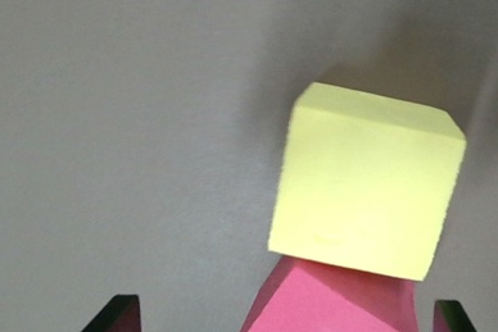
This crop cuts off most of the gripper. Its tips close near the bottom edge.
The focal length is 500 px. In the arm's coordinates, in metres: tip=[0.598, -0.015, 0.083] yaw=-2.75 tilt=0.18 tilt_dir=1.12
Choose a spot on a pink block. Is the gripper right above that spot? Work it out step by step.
Pink block: pixel (330, 331)
Going straight down, the gripper lands at: (303, 279)
Gap right in the image: about 0.010 m
Gap up in the image: about -0.023 m
Image right, in the arm's axes = (cos(yaw), sin(yaw)) = (cos(-2.75), sin(-2.75)) = (-0.924, -0.382)
Image up, in the arm's axes = (-sin(yaw), cos(yaw)) = (0.382, -0.924)
Move = gap right * image right + gap up * image up = 0.010 * (-0.924, -0.382) + (-0.023) * (0.382, -0.924) = (-0.018, 0.017) m
New position = tip + move = (0.598, -0.015) + (-0.018, 0.017) = (0.580, 0.002) m
Distance to move = sqrt((-0.018)^2 + 0.017^2) = 0.025 m
Lined up (within 0.02 m)? 0.025 >= 0.02, so no
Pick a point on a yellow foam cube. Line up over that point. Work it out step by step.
Yellow foam cube: pixel (372, 160)
Going straight down, the gripper lands at: (303, 279)
Gap right in the image: about 0.027 m
Gap up in the image: about 0.049 m
Image right, in the arm's axes = (cos(yaw), sin(yaw)) = (cos(-2.75), sin(-2.75)) = (-0.924, -0.382)
Image up, in the arm's axes = (-sin(yaw), cos(yaw)) = (0.382, -0.924)
Move = gap right * image right + gap up * image up = 0.027 * (-0.924, -0.382) + 0.049 * (0.382, -0.924) = (-0.006, -0.056) m
New position = tip + move = (0.598, -0.015) + (-0.006, -0.056) = (0.592, -0.071) m
Distance to move = sqrt((-0.006)^2 + (-0.056)^2) = 0.056 m
Lined up already (within 0.02 m)? 0.056 >= 0.02, so no
